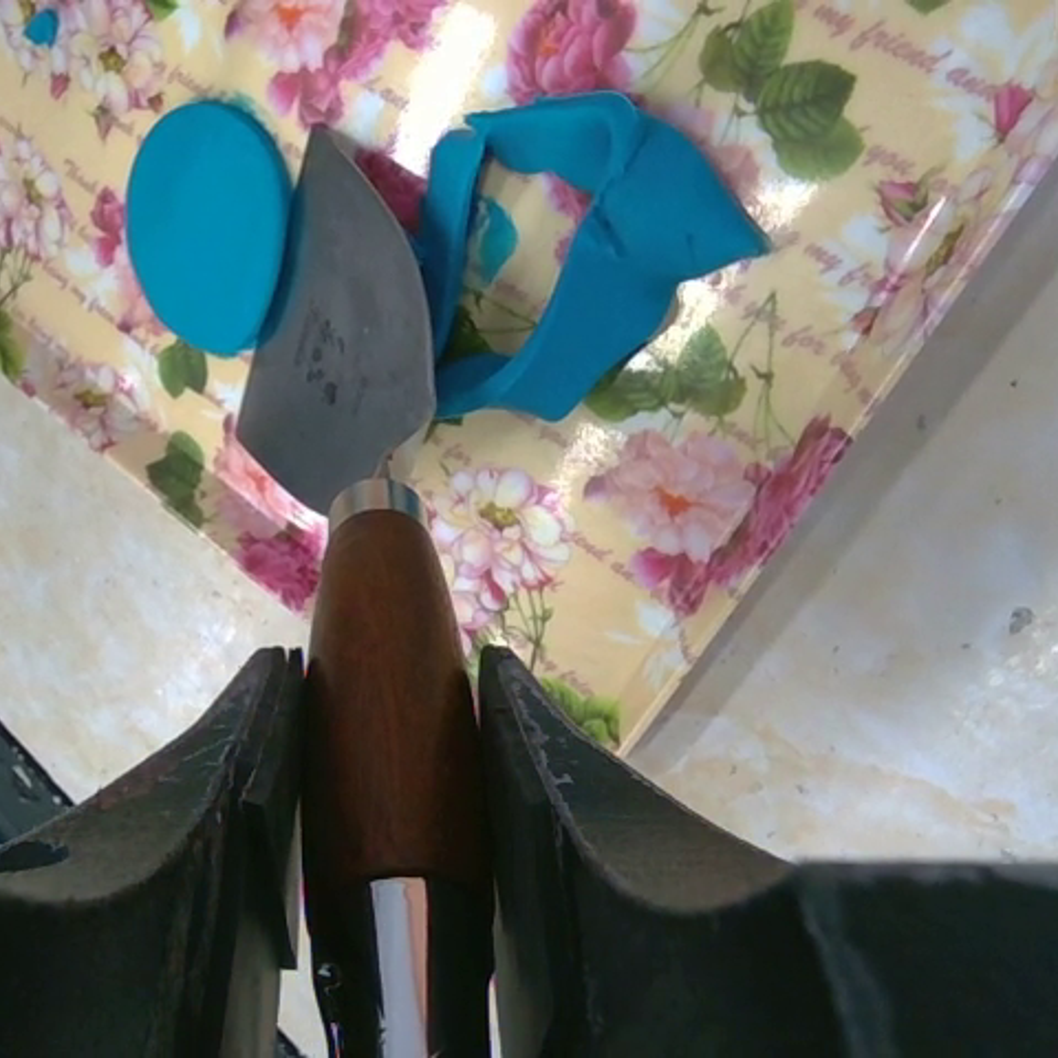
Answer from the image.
Sliding the metal scraper over to the round blue dumpling wrapper would move it in the image in this vertical direction: up.
Carrying the metal scraper to the flower-printed tray seen at 882,115 means a horizontal move to the right in the frame.
direction to move the round blue dumpling wrapper to reach the flower-printed tray seen at 882,115, left or right: right
Along the image's vertical axis, the metal scraper is displaced from the flower-printed tray seen at 882,115 in this direction: down.
In distance from the camera, the flower-printed tray seen at 882,115 compared with the round blue dumpling wrapper is closer.
